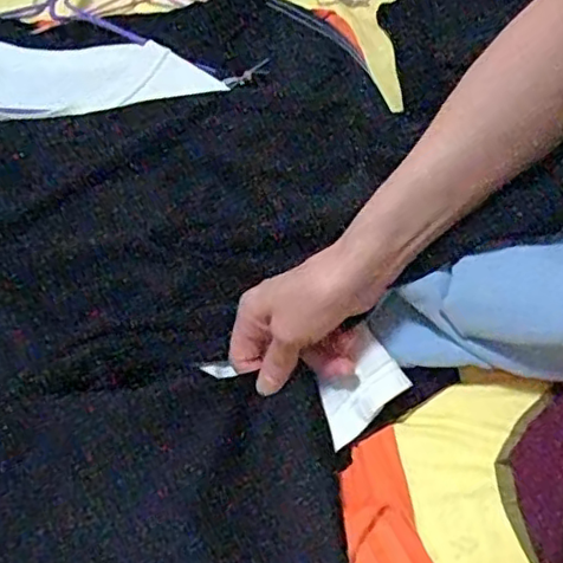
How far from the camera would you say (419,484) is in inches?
18.06

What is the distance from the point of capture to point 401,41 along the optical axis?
2.208ft

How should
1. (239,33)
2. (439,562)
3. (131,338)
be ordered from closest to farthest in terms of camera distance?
(439,562), (131,338), (239,33)

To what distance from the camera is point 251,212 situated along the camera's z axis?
58.7 cm

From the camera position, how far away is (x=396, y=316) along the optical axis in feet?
1.59

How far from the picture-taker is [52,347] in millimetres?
560

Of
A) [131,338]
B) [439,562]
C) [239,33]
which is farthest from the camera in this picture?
[239,33]

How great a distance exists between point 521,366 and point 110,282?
31.9 cm

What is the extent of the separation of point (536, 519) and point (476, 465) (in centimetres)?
4.9

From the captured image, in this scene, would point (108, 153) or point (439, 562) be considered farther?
point (108, 153)

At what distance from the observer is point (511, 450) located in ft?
1.52

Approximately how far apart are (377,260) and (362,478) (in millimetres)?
146

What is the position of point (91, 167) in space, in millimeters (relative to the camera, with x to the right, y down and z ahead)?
(-153, -93, 575)

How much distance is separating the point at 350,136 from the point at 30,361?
12.43 inches

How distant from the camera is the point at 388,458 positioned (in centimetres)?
46.7

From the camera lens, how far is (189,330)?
56.3 centimetres

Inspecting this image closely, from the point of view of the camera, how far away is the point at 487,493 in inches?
17.78

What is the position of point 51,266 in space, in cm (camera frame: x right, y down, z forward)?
(-18.0, -1.3, 56.6)

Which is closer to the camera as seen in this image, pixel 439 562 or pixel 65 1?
pixel 439 562

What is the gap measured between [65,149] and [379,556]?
1.276ft

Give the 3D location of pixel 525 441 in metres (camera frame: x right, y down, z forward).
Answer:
(0.162, 0.106, 0.462)

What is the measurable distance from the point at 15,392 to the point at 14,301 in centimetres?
6.9

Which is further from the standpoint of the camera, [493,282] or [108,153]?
[108,153]
